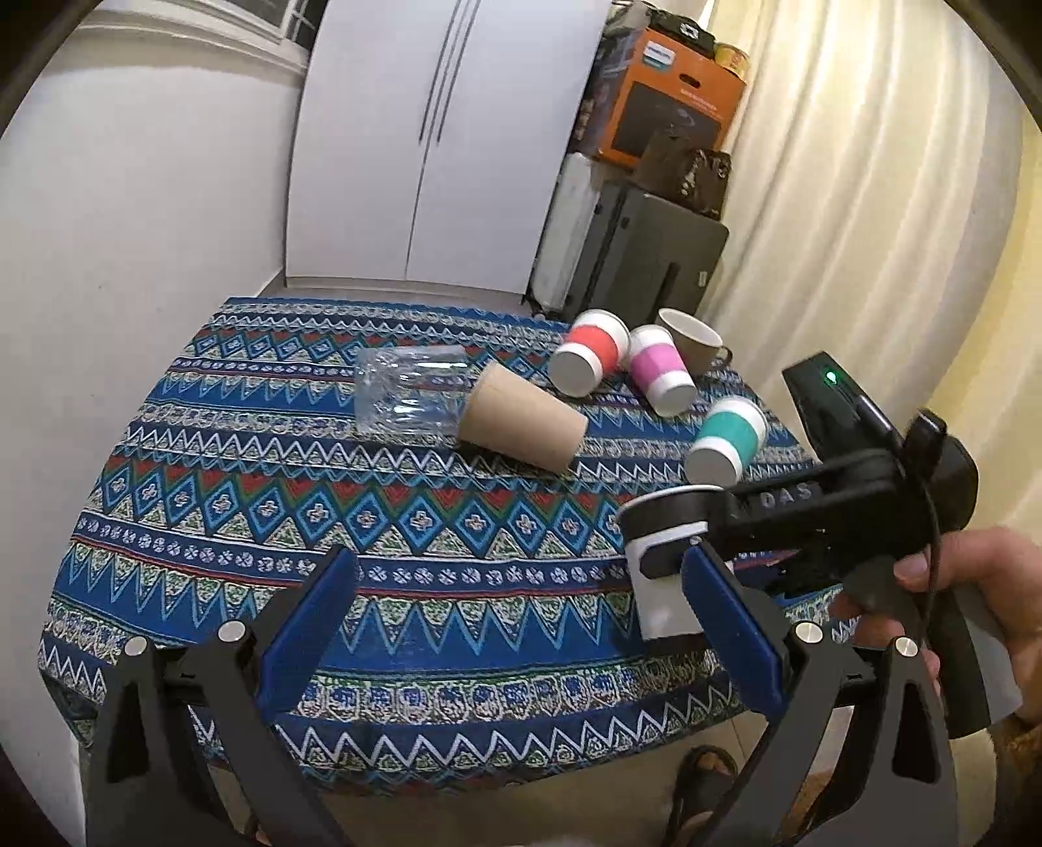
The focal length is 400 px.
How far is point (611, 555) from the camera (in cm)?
27.3
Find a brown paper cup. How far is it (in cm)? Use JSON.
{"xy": [512, 419], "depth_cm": 28.6}
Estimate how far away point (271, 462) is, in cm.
25.6
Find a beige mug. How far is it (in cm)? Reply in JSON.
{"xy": [700, 345], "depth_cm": 47.1}
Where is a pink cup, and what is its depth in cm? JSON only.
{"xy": [660, 374], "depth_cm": 41.1}
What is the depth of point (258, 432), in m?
0.27
